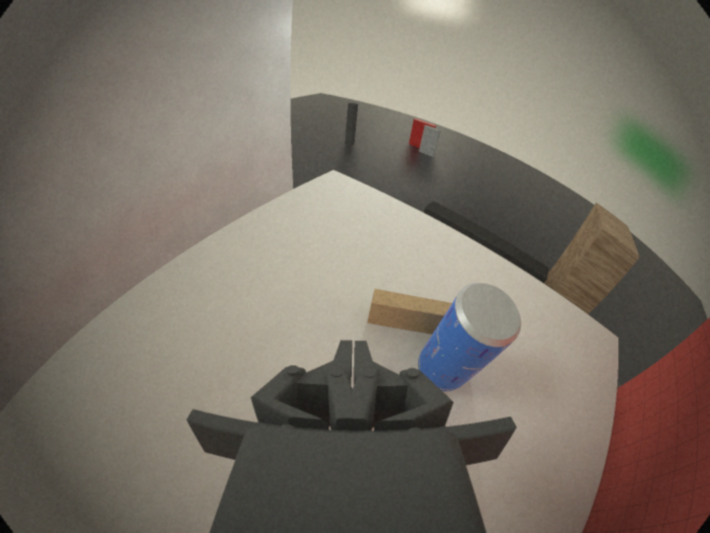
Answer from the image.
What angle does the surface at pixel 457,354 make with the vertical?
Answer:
Roughly 0 deg.
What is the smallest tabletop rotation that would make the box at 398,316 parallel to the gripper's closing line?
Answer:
Roughly 9 deg.
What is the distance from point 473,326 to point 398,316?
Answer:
Roughly 121 mm.
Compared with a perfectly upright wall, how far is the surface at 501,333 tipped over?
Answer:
Roughly 90 deg.
